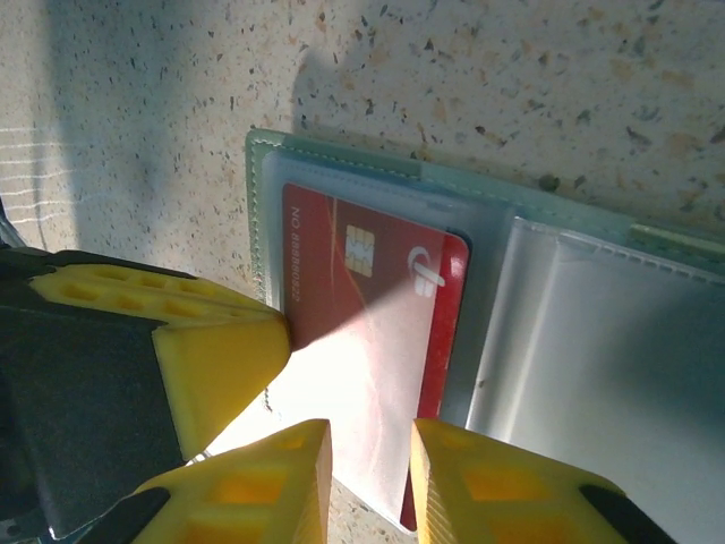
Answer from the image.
Straight-line distance, the surface at (x=579, y=304) to the surface at (x=623, y=41): 4.2 centimetres.
Straight-line distance, the surface at (x=664, y=392) to the surface at (x=574, y=453): 2.2 centimetres.
The distance separating the surface at (x=192, y=305) and the surface at (x=419, y=90) is roughly 7.8 centimetres.
The surface at (x=574, y=453) lies at roughly 8.4 centimetres from the camera.
In terms of distance to the camera, between the surface at (x=53, y=103) and the surface at (x=192, y=305) the larger belongs to the surface at (x=53, y=103).
From the viewpoint of this photo, the surface at (x=579, y=304) is 7.6 centimetres away.
Of the surface at (x=419, y=90) and the surface at (x=664, y=392), the more distant from the viewpoint is the surface at (x=419, y=90).
The surface at (x=623, y=41) sits 6.8 centimetres from the camera.
